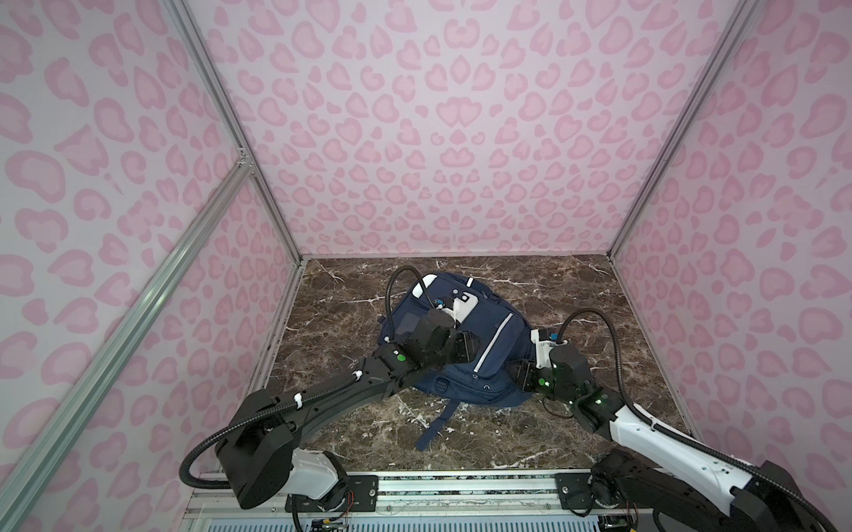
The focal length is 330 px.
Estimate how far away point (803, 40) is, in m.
0.622
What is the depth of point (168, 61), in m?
0.697
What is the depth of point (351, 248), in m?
1.252
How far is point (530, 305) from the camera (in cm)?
108.8
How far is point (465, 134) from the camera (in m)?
0.936
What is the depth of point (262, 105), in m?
0.863
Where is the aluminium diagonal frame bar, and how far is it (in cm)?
(104, 363), 53.3 cm
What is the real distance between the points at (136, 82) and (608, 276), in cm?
133.5
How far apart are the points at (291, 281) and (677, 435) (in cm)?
117.7
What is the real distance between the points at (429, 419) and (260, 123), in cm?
90.5
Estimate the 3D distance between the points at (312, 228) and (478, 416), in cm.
83.4
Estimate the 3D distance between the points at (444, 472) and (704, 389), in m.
0.706
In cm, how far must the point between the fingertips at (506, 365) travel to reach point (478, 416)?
15.8
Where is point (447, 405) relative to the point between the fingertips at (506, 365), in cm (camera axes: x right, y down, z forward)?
-14.9, 11.7, 4.7
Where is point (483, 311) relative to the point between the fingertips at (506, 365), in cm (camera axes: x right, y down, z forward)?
-4.0, -12.2, 15.0
